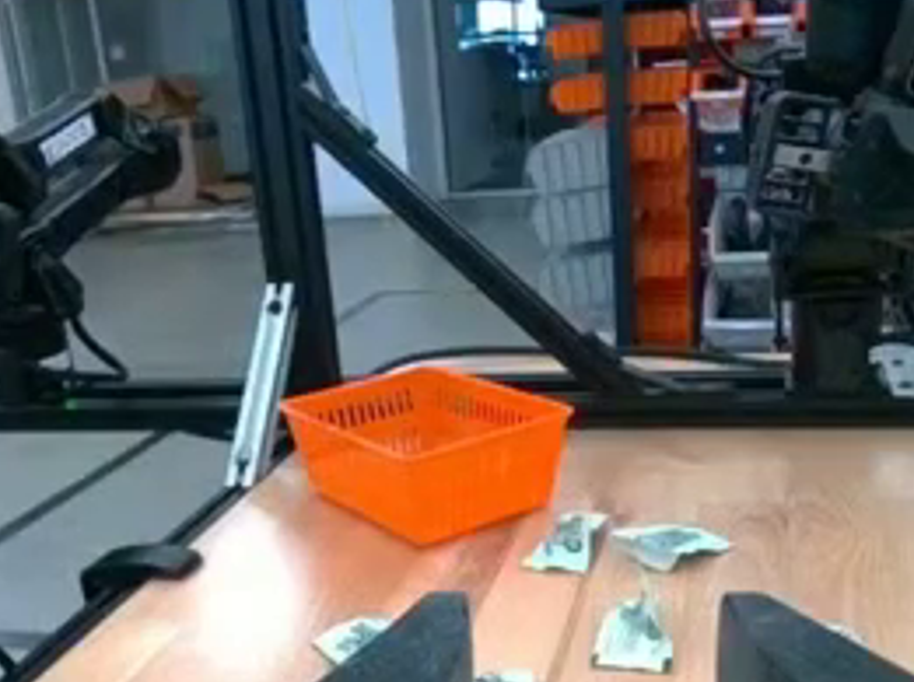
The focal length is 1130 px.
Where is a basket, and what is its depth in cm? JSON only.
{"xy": [449, 452], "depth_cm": 58.5}
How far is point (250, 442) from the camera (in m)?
0.742
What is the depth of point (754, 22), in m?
2.303
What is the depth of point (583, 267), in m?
2.701
